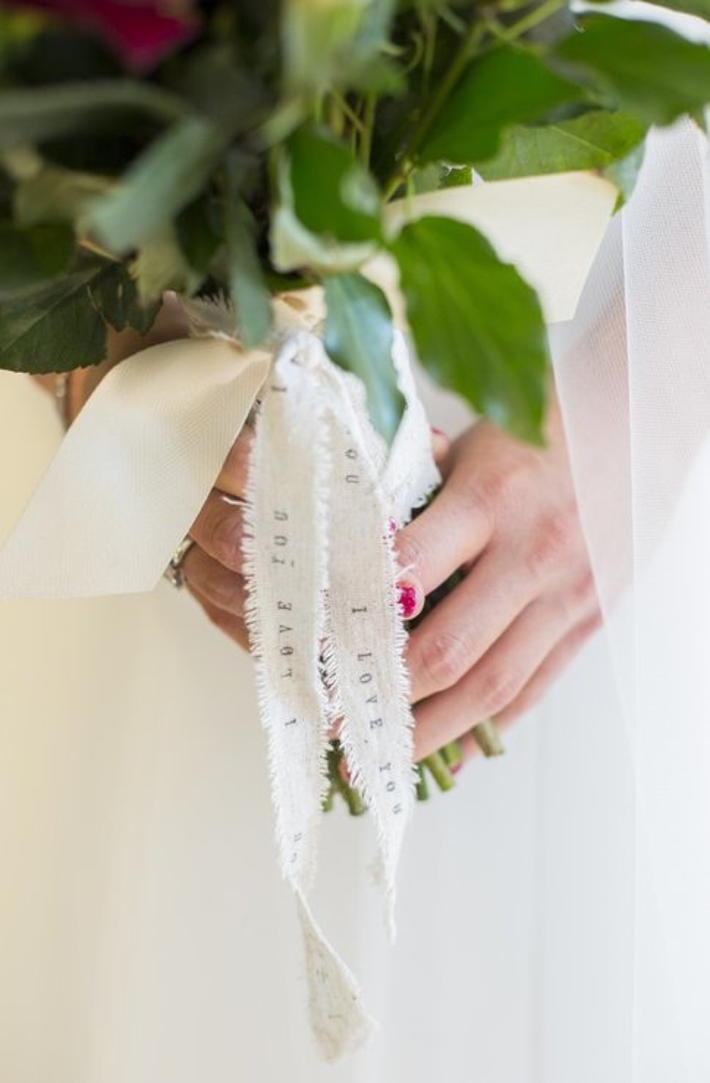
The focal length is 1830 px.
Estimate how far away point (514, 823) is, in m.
0.666
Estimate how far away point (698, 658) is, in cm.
54.4
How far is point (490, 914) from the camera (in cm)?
65.3
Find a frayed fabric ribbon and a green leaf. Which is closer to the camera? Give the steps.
Frayed fabric ribbon: pixel (333, 625), depth ≈ 52.8 cm
Green leaf: pixel (474, 323), depth ≈ 40.3 cm
Comparison: 40.3 < 52.8
Closer to the camera: green leaf
